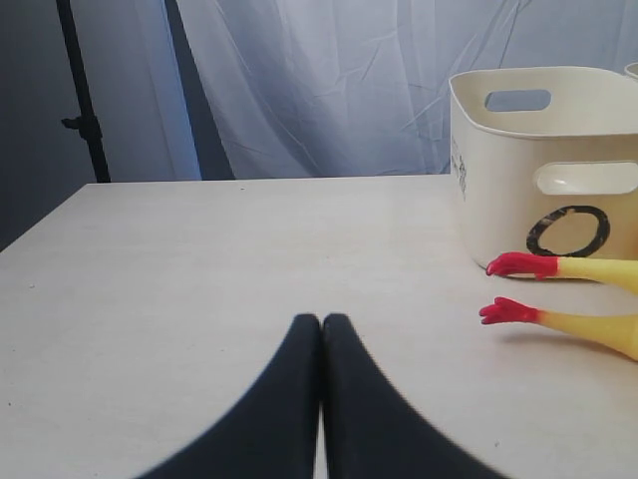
**How far do the arm's fingertips sit from the rubber chicken?**
Roughly 31.4 cm

